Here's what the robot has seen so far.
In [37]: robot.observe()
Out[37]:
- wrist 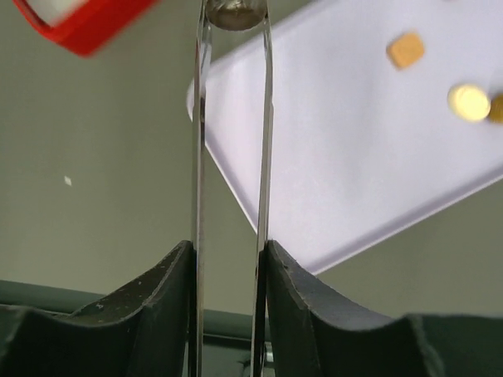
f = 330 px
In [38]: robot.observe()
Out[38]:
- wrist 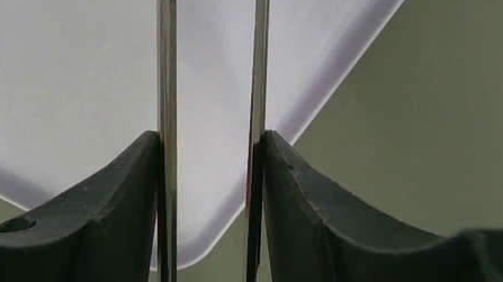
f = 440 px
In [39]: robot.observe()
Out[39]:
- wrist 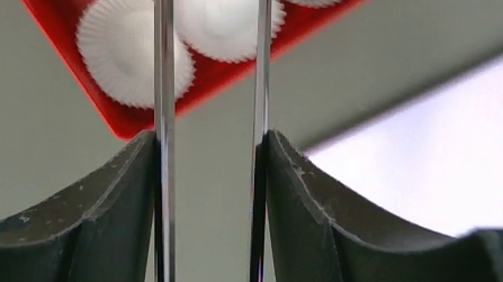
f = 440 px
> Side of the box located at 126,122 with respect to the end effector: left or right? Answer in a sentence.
The lateral correction needed for the box located at 126,122 is to the left.
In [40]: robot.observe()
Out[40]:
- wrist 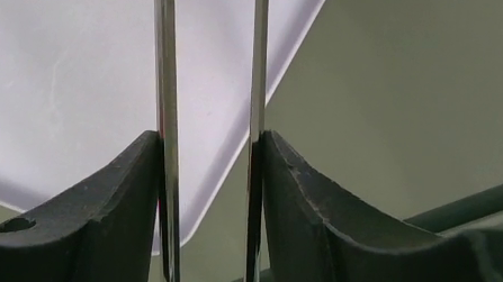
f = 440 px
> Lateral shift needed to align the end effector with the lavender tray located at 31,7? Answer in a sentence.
Centering the tool tip on the lavender tray located at 31,7 calls for a sideways translation of 0.096 m left.
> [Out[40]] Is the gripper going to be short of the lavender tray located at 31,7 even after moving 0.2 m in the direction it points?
nope
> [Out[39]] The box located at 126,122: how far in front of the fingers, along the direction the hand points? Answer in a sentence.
The remaining forward travel before the fingers are even with the box located at 126,122 is 0.079 m.
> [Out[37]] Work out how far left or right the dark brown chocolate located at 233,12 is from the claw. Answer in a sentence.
To be in line with the dark brown chocolate located at 233,12, the fingertips should slide 0.002 m right.
